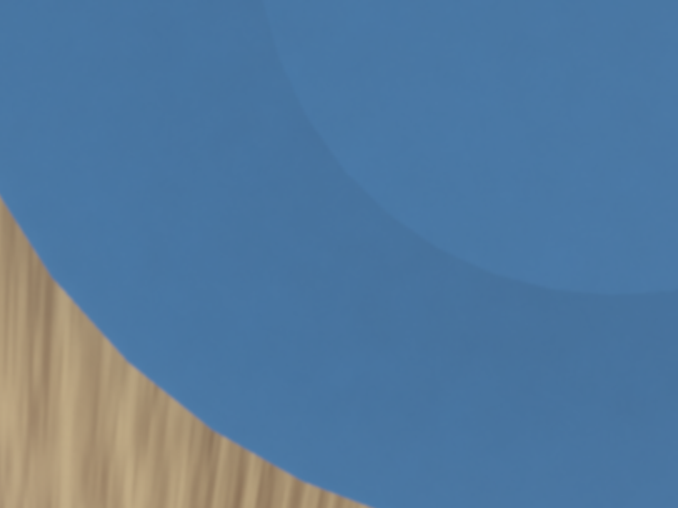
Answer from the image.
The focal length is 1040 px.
* **measured distance the plate seen at [542, 180] to point [142, 155]:** 74 millimeters
* **d(point [67, 358], point [277, 154]):** 65 millimeters
* **point-to-point distance point [560, 502]–point [627, 363]:** 32 millimeters
* **direct distance point [522, 89]–point [75, 175]:** 81 millimeters
* **point [277, 154] camera depth:** 191 millimeters
